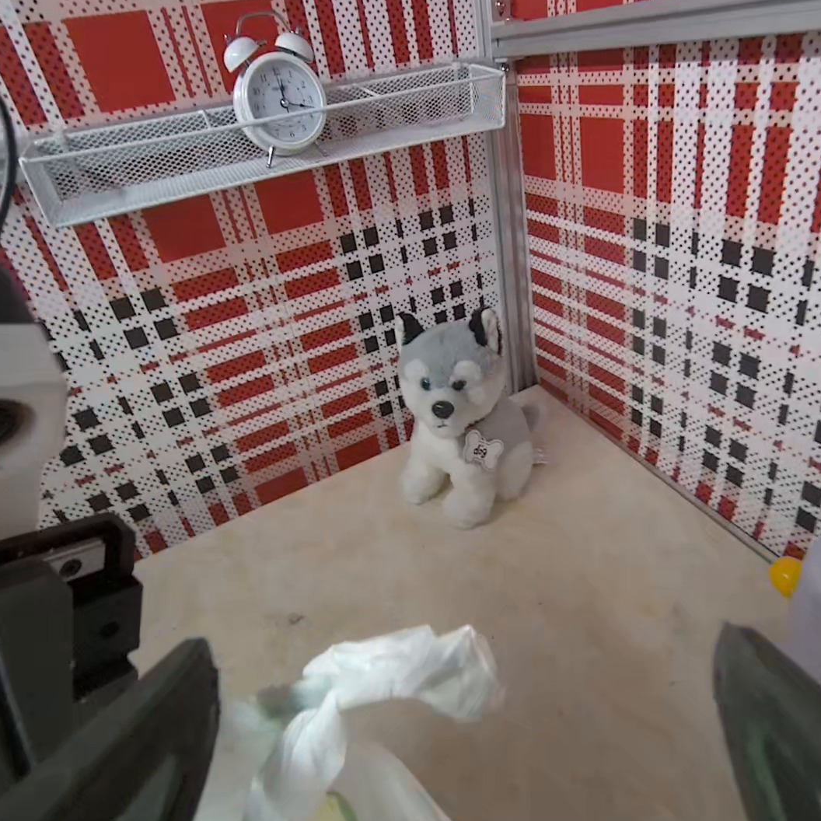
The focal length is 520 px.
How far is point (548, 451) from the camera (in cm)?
71.3
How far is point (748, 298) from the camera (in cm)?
48.6
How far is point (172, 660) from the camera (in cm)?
8.6
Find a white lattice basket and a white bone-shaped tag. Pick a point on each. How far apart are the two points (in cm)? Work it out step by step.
White lattice basket: pixel (117, 168), depth ≈ 48.9 cm
White bone-shaped tag: pixel (480, 450), depth ≈ 57.9 cm
Offset across the image ≈ 43.0 cm
Depth offset = 57.9 - 48.9 = 9.0 cm
Straight-line distance = √(offset across the image² + depth offset²) = √(43.0² + 9.0²) = 43.9 cm
